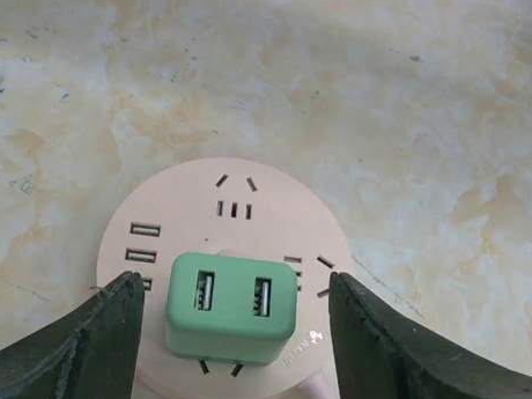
Determine the left-right offset of the green plug from the fingertips. -> Left: 0.001 m.
